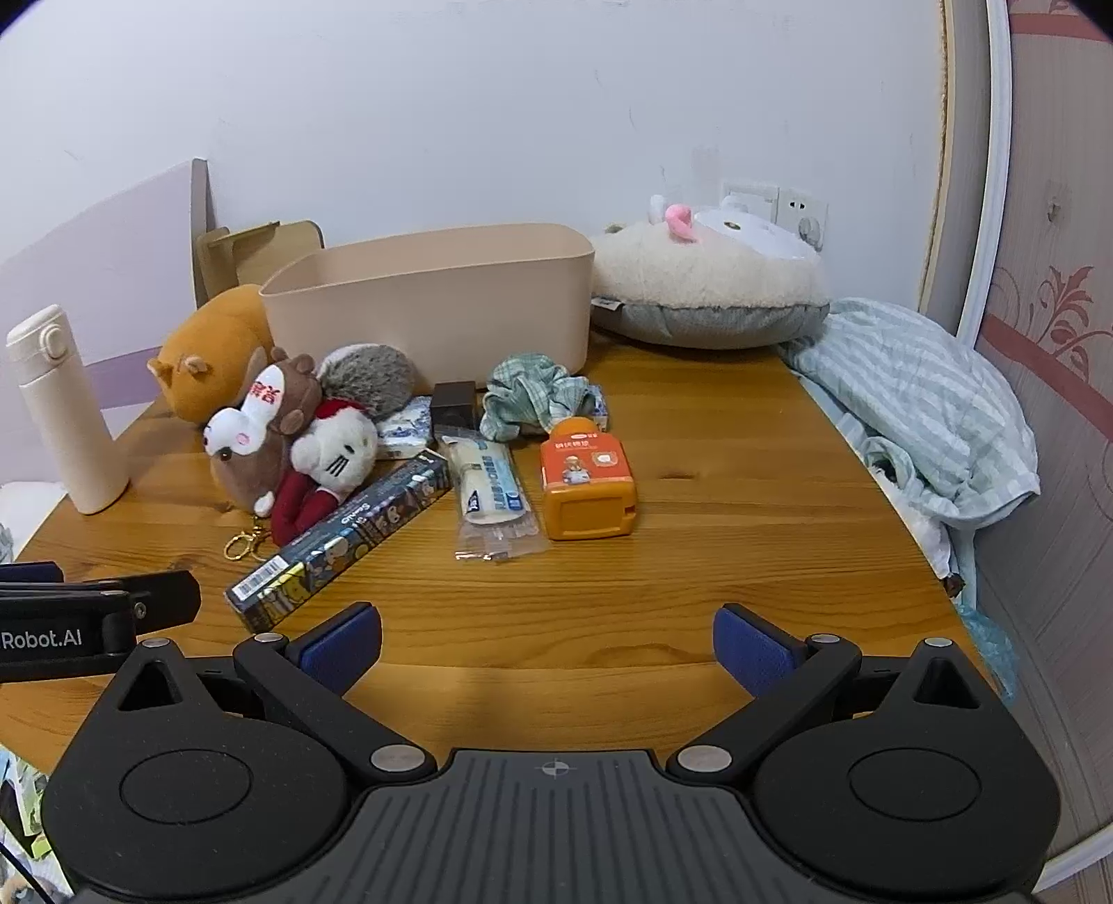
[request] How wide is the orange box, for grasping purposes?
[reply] 5.0 cm
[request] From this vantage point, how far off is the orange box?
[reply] 28.4 cm
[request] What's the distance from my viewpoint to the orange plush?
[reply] 38.3 cm
